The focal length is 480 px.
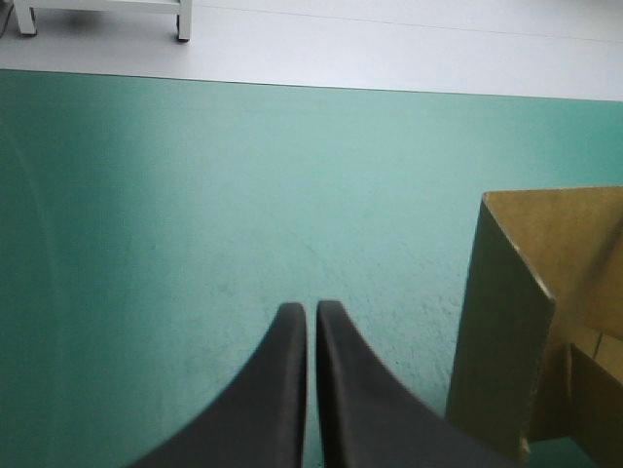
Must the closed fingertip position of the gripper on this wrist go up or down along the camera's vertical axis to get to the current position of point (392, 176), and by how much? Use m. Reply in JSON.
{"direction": "up", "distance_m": 0.071}

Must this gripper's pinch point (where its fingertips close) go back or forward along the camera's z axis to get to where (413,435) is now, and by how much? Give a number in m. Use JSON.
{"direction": "back", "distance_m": 0.055}

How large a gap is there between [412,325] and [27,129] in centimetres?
42.8

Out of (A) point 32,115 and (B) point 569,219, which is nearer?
(B) point 569,219

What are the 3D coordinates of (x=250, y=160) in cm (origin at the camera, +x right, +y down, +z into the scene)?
(-6.3, -5.5, 53.5)

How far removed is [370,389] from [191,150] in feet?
1.569

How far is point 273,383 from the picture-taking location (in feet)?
0.263

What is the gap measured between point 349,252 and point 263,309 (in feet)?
0.366

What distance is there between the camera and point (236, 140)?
0.552 metres

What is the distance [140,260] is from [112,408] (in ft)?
0.411

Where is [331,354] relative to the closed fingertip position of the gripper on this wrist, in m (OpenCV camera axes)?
(0.003, -0.005, -0.030)

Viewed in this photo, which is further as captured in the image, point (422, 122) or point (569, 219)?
point (422, 122)

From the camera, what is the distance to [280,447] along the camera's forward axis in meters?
0.062

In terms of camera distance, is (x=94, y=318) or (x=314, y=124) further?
(x=314, y=124)

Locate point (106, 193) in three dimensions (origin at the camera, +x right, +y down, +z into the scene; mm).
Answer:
(-192, -16, 463)

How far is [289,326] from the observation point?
0.331ft

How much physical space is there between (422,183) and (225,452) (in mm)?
534

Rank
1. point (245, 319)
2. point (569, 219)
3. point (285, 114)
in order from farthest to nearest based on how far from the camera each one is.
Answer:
point (285, 114) > point (245, 319) > point (569, 219)

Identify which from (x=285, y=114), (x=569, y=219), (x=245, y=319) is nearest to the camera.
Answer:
(x=569, y=219)

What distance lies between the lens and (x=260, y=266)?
446mm

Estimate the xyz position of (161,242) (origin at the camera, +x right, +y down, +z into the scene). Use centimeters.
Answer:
(-13.4, 2.9, 44.0)

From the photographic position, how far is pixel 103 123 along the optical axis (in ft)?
1.725

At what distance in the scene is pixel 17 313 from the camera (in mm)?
371

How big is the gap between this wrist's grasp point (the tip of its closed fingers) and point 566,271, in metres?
0.250

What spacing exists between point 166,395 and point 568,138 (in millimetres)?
637

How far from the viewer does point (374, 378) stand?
81 millimetres

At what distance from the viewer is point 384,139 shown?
0.612 m
